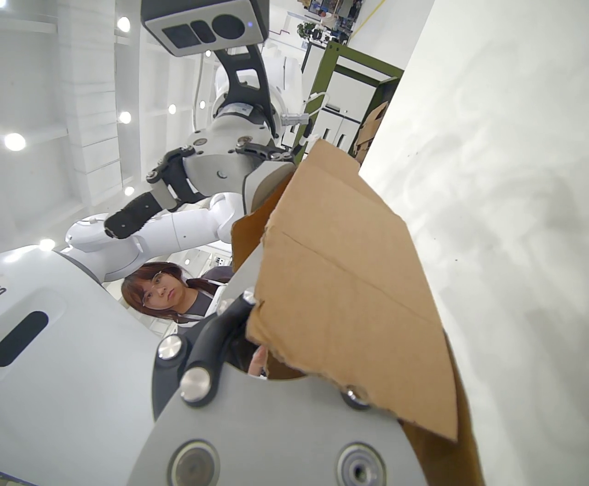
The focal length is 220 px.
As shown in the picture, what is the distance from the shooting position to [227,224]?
476mm

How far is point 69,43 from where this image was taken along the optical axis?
2.629 meters

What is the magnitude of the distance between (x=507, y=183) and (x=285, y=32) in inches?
260.72

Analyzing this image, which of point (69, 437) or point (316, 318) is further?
point (69, 437)

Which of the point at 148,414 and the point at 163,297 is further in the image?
the point at 163,297

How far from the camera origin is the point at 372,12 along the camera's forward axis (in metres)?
2.865

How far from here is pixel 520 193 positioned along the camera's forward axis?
17.4 cm

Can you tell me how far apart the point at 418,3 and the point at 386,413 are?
9.073 ft

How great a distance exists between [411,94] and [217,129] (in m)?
0.407

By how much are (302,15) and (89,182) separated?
5399mm

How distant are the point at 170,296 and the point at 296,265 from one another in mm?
899

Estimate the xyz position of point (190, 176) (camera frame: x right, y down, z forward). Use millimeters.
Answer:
(-77, -47, 178)

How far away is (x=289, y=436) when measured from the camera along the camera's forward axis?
0.049 meters

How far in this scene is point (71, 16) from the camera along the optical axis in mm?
2486

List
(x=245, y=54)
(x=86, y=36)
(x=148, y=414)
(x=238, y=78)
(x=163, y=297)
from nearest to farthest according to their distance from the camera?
(x=245, y=54) → (x=238, y=78) → (x=148, y=414) → (x=163, y=297) → (x=86, y=36)

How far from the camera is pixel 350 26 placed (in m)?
3.820

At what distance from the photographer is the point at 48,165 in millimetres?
3127

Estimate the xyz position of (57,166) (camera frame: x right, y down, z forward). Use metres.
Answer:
(-3.591, -1.057, 3.249)

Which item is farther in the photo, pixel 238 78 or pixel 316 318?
pixel 238 78

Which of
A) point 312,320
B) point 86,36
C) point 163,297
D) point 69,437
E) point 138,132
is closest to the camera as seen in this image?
point 312,320

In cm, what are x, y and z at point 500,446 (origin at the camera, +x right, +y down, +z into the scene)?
(15.9, 15.6, 13.3)

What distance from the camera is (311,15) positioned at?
433.2 centimetres

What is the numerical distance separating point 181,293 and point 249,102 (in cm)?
83.1
